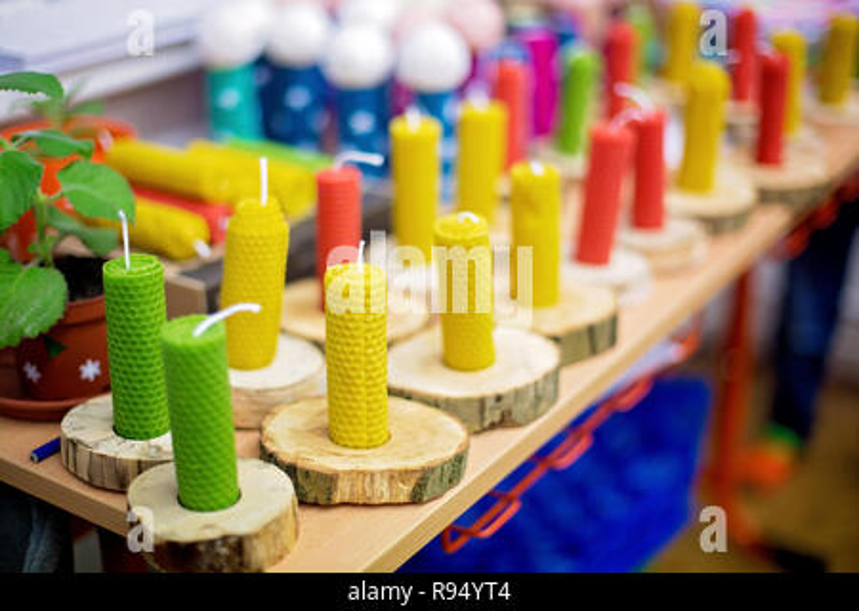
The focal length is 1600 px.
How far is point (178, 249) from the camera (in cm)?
104.1
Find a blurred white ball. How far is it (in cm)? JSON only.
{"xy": [434, 58], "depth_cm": 122.4}
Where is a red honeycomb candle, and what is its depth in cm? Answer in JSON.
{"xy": [604, 191], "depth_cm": 107.7}
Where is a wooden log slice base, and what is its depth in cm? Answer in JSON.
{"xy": [367, 470], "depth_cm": 85.5}
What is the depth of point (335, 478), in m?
0.855
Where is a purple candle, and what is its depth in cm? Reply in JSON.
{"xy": [543, 77], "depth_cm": 135.6}
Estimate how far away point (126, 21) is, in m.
1.235
